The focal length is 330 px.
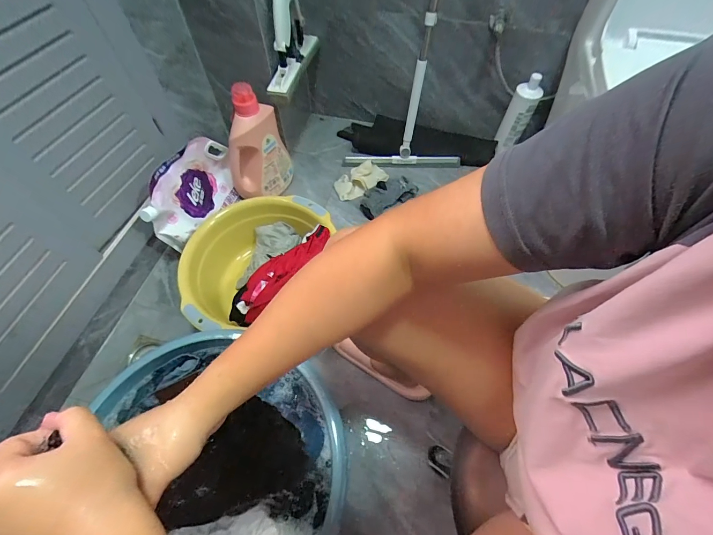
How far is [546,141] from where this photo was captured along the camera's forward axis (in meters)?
0.207

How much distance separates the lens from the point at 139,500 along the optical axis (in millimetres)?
223

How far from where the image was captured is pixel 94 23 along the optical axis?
0.649 metres

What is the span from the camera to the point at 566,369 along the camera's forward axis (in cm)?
21.6

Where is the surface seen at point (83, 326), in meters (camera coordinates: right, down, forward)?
(-0.643, 0.138, 0.772)

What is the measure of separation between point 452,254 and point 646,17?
2.777 feet

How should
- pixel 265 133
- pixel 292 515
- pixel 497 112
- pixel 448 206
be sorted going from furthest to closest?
pixel 497 112, pixel 265 133, pixel 292 515, pixel 448 206

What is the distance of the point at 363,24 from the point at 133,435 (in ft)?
4.167

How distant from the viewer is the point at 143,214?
760mm

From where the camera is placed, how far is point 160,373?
0.626 metres

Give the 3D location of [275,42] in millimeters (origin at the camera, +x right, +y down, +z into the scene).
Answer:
(-223, -621, 904)

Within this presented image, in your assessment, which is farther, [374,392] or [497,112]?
[497,112]

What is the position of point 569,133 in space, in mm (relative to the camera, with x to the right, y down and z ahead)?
(127, -80, 195)

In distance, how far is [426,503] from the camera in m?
0.630

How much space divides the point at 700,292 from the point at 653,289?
1.7 cm

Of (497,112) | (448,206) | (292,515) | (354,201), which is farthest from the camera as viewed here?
(497,112)

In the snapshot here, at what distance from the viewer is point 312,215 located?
0.861m

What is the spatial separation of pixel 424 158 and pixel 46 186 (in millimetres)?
974

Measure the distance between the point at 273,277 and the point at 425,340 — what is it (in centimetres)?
40.5

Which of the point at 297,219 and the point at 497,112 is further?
the point at 497,112

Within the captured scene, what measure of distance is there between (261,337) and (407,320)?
0.535ft

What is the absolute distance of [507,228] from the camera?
21.9 cm

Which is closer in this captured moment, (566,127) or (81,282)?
(566,127)
